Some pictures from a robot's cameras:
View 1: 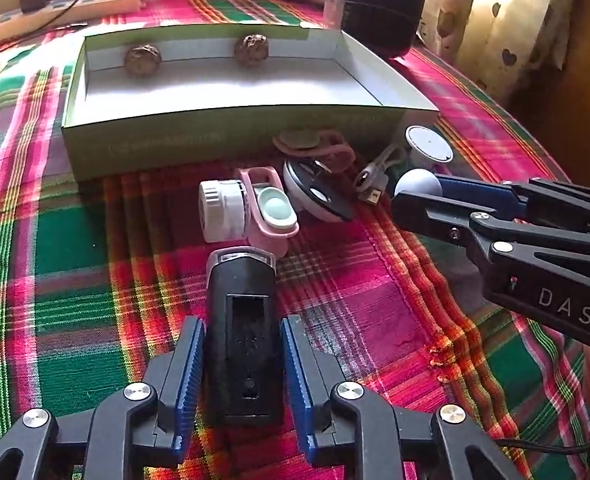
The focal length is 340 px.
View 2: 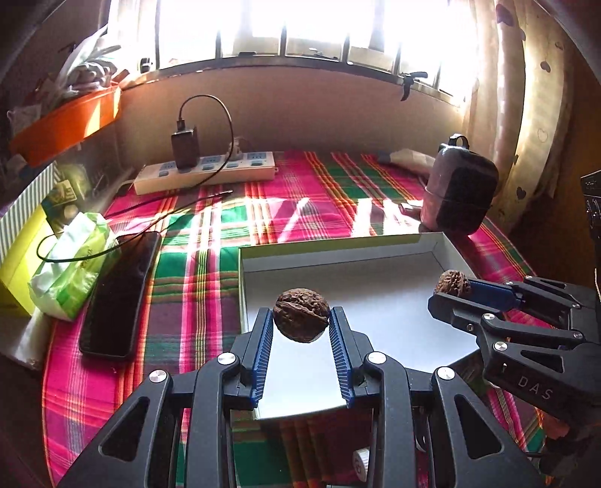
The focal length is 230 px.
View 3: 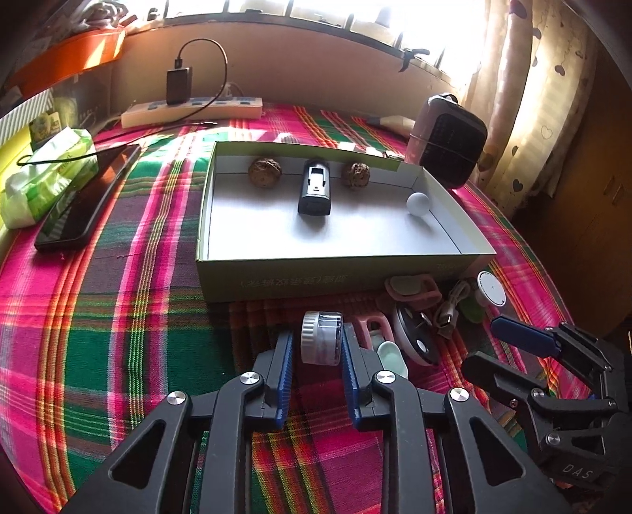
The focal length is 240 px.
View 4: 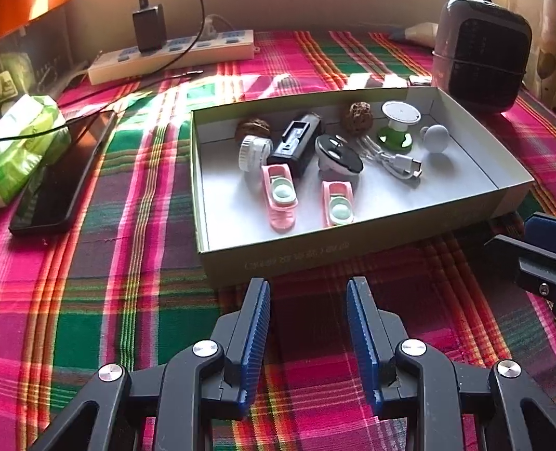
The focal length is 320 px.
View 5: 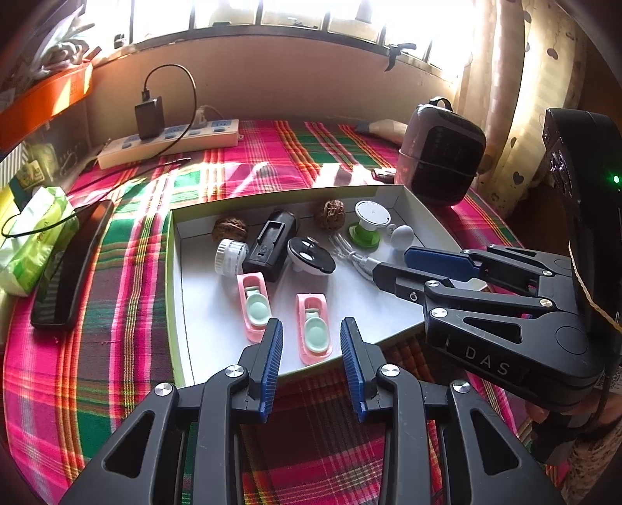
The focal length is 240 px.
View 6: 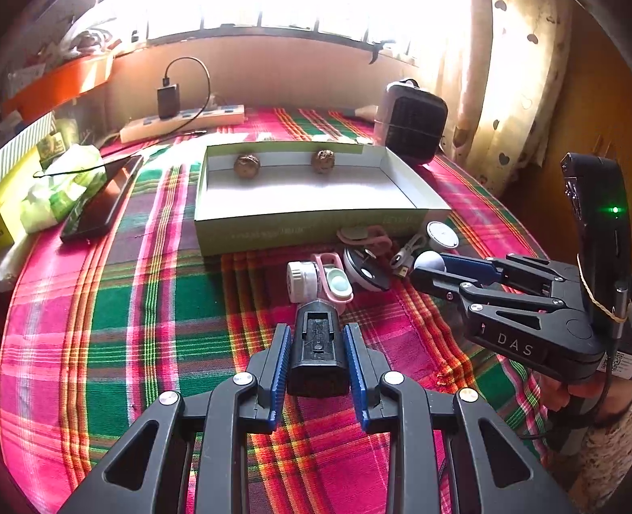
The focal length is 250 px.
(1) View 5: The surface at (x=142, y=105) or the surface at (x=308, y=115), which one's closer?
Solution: The surface at (x=142, y=105)
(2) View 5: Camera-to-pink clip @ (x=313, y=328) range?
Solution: 5.4 inches
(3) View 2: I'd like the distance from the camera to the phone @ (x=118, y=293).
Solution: 7.3 inches
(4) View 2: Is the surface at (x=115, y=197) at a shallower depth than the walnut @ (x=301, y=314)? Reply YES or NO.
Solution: NO
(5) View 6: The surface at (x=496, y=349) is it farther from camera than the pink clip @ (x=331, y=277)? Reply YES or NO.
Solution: NO
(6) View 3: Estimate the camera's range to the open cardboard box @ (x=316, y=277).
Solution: 5.2 inches
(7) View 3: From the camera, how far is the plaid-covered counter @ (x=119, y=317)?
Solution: 4.2 inches
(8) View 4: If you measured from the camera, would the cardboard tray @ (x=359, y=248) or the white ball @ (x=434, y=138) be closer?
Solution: The cardboard tray
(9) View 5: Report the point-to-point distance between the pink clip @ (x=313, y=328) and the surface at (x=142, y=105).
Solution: 15.6 inches
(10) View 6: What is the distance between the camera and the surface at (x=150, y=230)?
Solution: 7.6 inches
